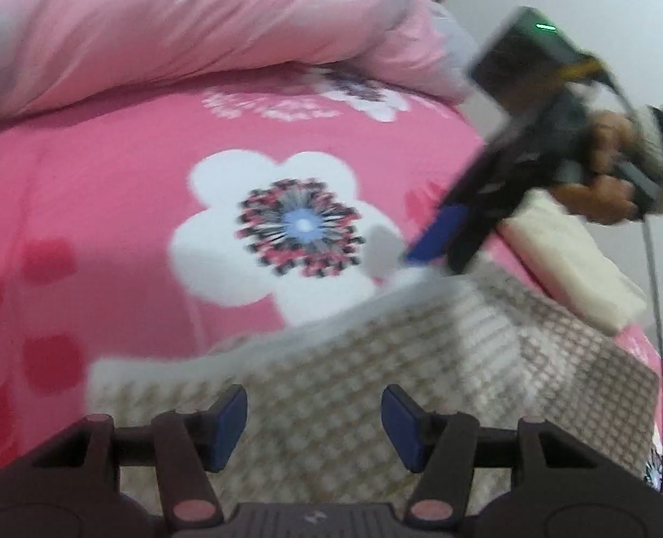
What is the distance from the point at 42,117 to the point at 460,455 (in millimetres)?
480

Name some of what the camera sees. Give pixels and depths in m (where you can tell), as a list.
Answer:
- bulky quilt (160, 18): 0.332 m
- beige-and-white checked garment (364, 362)

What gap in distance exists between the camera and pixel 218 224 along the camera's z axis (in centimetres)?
35.2

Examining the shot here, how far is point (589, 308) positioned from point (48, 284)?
23.53 inches

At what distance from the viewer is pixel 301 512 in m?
0.06

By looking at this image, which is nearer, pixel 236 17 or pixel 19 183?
pixel 19 183

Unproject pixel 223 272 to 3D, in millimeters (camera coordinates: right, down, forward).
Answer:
(-89, 3, 323)

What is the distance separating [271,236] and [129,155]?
0.562ft

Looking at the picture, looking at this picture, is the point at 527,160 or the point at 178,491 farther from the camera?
the point at 527,160

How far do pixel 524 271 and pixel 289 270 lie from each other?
345 mm

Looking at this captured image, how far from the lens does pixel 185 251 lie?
1.049ft

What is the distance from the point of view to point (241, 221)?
366mm

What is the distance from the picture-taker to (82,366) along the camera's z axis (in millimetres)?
223

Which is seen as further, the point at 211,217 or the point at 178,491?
the point at 211,217

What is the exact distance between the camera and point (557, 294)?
482mm

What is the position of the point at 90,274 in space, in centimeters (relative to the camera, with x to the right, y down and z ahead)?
(-18.4, 0.1, 26.9)

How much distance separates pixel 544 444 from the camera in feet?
0.26

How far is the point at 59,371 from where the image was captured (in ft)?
0.70
